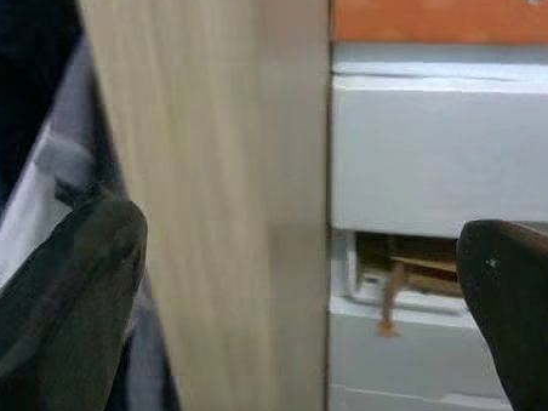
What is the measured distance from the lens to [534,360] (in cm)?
7.7

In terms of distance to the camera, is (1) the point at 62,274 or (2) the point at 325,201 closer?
(1) the point at 62,274

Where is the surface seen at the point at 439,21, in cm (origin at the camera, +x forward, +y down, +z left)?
(39.1, -14.6, -13.1)

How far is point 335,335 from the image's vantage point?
60.6cm

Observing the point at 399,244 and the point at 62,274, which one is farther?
the point at 399,244

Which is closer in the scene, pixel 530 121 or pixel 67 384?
pixel 67 384

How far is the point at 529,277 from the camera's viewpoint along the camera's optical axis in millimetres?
78

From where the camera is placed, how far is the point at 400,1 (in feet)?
1.274

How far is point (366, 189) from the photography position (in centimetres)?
47.3

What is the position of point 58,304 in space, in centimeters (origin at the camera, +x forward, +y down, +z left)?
(6.4, 1.3, 2.8)

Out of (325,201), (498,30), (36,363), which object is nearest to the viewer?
(36,363)

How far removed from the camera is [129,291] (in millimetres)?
90

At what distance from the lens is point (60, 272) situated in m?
0.069

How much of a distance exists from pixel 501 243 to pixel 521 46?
1.222ft

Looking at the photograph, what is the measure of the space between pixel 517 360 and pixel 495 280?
0.046 feet

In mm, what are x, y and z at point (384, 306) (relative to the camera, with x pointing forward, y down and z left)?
(575, 116, -129)

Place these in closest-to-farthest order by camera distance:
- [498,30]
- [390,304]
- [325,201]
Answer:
[498,30] < [325,201] < [390,304]

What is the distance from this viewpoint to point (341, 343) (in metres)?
0.612

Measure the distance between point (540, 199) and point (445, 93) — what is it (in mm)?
133

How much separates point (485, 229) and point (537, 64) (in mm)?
371

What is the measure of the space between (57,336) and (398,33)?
39.5cm

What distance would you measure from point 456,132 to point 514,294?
1.207 ft

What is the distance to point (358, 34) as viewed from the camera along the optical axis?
0.406 m
